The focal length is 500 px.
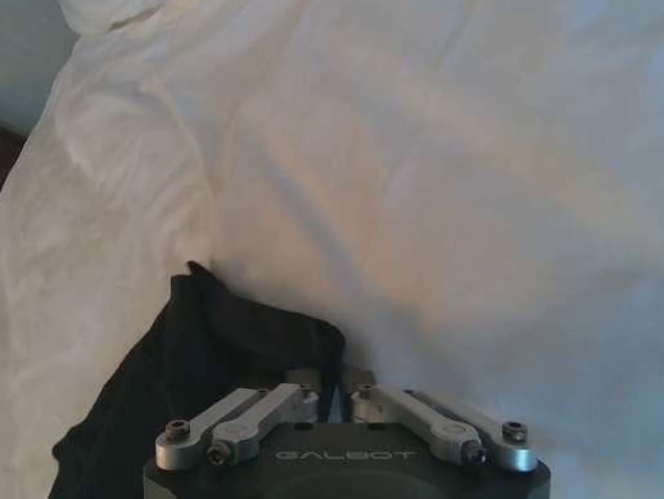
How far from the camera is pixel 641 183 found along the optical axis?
17.0 centimetres

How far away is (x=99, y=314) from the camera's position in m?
0.489

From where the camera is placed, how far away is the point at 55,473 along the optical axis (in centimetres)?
44.6

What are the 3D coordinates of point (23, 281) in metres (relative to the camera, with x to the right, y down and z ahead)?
(-0.474, 0.048, 0.746)

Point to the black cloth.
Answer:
[207,337]

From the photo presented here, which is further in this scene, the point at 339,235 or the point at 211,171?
the point at 211,171

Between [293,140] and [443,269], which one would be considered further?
[293,140]

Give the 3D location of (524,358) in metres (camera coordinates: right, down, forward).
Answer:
(0.067, 0.038, 0.178)

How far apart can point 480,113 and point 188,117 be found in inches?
13.01

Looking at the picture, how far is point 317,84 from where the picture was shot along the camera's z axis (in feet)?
1.041

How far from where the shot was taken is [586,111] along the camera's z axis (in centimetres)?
19.1

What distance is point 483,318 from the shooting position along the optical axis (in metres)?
0.193

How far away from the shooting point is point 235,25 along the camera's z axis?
49.3 cm

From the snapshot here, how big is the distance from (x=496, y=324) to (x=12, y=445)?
1.851 ft

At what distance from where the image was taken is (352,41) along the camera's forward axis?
0.305 metres

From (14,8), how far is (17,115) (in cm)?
57.2

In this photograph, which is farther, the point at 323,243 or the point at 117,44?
the point at 117,44

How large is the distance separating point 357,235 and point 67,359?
403 mm
